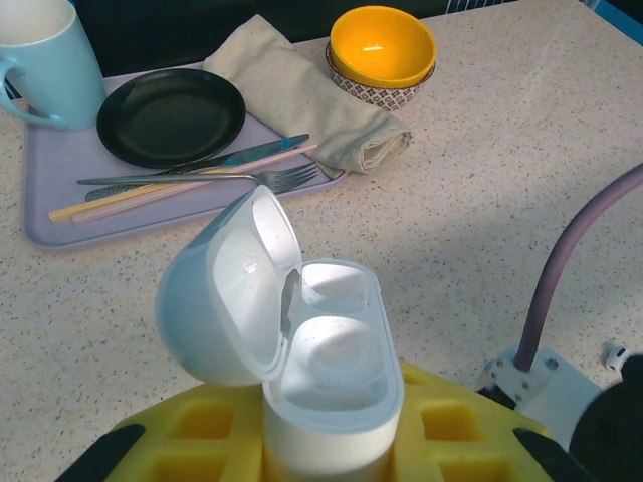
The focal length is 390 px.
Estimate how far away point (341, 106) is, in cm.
40.7
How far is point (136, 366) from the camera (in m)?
0.295
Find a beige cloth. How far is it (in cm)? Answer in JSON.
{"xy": [302, 96], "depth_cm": 42.5}
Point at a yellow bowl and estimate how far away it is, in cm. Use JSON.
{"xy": [382, 44], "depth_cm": 44.3}
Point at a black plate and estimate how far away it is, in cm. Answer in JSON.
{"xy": [171, 114], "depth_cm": 41.8}
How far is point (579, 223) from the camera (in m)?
0.157
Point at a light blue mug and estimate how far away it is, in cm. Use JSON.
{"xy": [44, 61], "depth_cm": 33.7}
